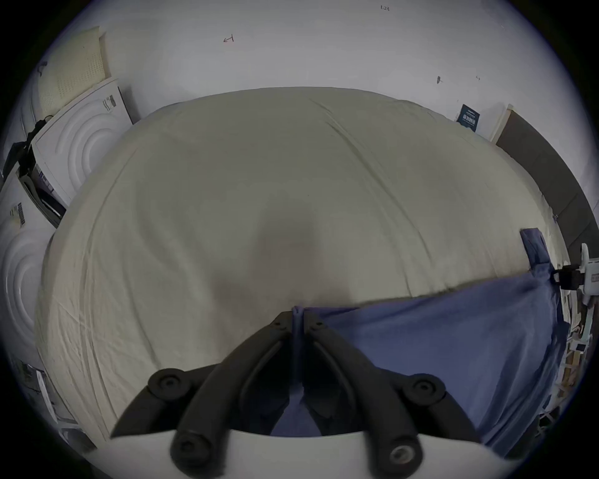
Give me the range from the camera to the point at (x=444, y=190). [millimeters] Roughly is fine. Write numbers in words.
one hundred ninety-six millimetres
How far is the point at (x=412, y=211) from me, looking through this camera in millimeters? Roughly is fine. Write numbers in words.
one hundred seventy-one millimetres
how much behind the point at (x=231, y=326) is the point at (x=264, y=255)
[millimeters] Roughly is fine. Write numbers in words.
twenty-nine millimetres
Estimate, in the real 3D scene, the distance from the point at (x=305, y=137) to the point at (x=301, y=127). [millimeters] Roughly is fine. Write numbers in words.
forty millimetres
